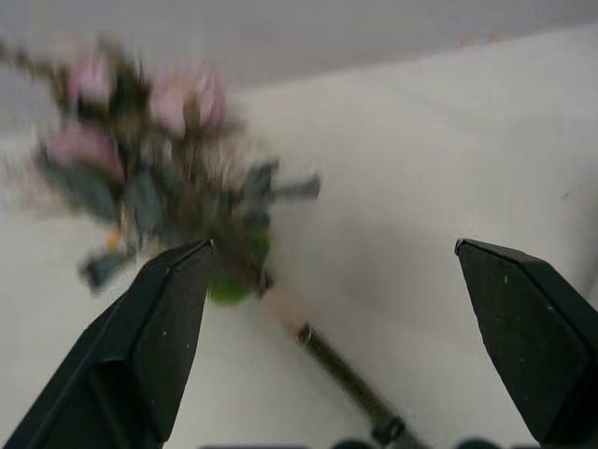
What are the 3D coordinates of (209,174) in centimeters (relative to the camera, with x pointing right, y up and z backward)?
(-5.5, 3.2, -22.5)

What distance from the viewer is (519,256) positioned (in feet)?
0.267

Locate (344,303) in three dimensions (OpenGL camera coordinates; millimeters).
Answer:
(26, -45, -215)

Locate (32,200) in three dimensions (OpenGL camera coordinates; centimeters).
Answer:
(-18.1, 1.7, -24.5)

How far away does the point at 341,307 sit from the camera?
21.4cm

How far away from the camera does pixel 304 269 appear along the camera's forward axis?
0.226 m

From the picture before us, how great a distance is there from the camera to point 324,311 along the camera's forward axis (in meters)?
0.213

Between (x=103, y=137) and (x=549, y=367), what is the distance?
21.1cm

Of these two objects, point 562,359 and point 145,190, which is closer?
point 562,359

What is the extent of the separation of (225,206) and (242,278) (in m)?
0.044

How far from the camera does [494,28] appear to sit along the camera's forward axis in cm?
32.6

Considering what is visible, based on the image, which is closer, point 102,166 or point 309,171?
point 102,166

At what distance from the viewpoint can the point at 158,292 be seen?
0.070 m

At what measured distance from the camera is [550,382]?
0.066m

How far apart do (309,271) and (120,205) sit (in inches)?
4.44

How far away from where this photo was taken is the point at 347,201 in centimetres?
24.9

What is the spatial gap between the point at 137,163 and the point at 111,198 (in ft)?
0.077

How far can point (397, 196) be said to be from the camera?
0.250 metres

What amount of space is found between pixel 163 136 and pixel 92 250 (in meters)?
0.088

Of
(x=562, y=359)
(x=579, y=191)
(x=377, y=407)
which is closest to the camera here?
(x=562, y=359)

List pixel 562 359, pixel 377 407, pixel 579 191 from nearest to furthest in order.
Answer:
pixel 562 359, pixel 377 407, pixel 579 191
